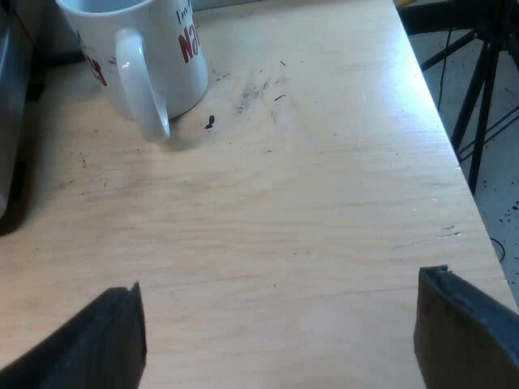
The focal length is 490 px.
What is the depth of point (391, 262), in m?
0.293
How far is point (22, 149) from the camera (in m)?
0.366
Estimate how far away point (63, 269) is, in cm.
30.9
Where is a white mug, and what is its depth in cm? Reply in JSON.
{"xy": [143, 57], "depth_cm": 29.3}
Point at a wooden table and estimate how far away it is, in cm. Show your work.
Pixel: (309, 203)
Edges: (22, 194), (470, 194)
Span in pixels = 470 - 22 = 448 px
Physical span ≈ 29.8 cm
Depth = focal length * physical span / span in pixels = 490 * 29.8 / 448 = 32.6 cm
